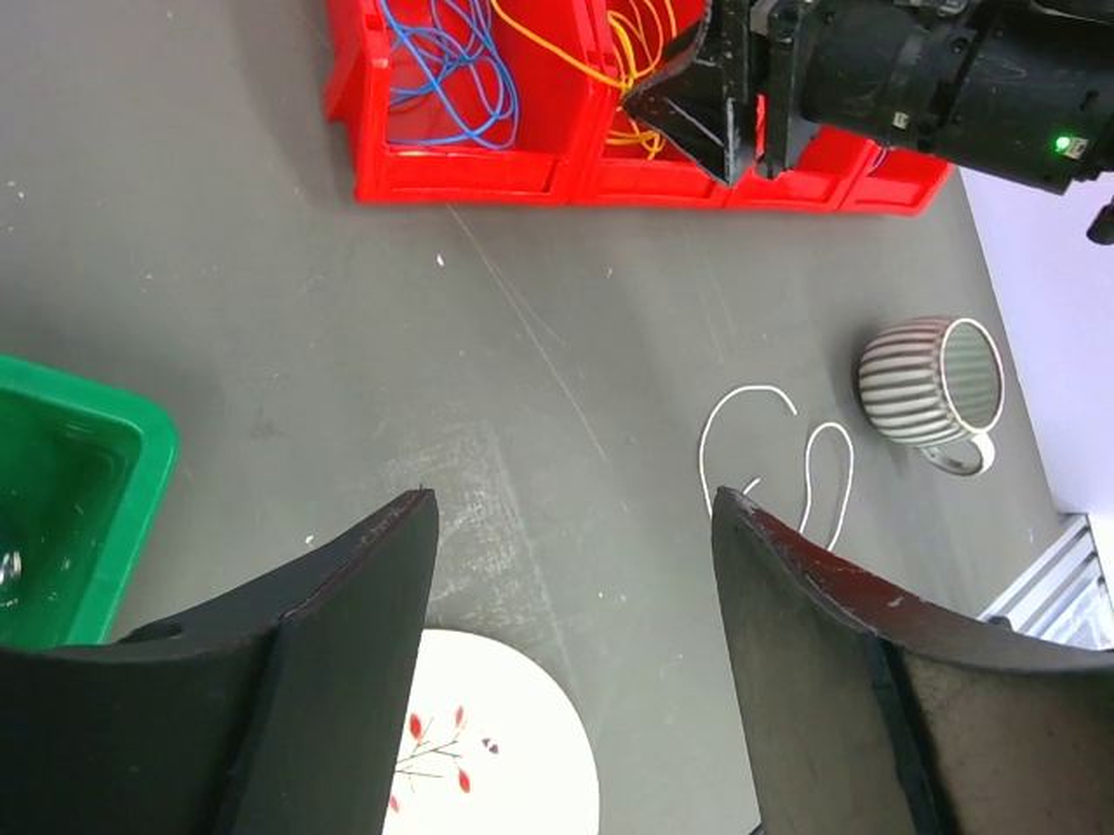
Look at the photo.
Input: Is the ribbed grey mug at (x=930, y=373) more than 30 cm in width? Format: JSON
Output: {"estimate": false}
Input: Where along the depth axis is the green bin at (x=87, y=451), counting from the camera (cm)? Format: JSON
Output: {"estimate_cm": 26.4}
